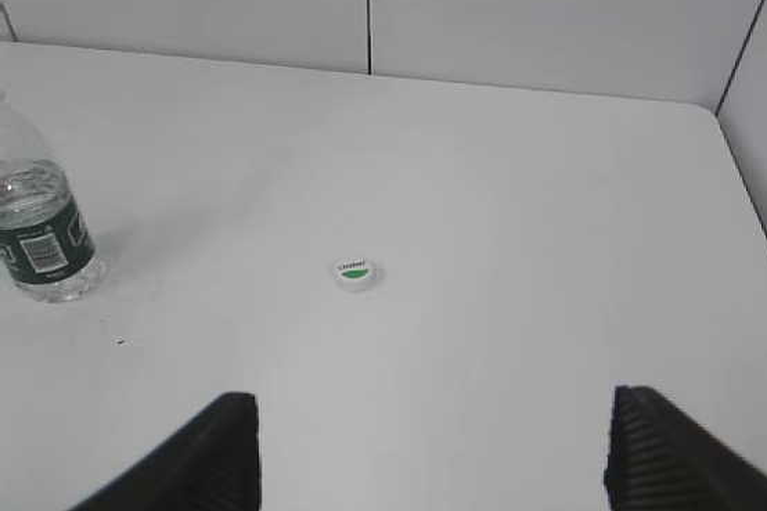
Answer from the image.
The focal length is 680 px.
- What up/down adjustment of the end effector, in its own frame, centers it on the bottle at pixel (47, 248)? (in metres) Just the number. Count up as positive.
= -0.087
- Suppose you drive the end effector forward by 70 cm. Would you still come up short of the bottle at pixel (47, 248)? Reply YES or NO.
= NO
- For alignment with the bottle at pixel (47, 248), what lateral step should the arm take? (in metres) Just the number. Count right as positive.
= -0.258
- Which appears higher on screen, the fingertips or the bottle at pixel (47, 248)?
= the bottle at pixel (47, 248)
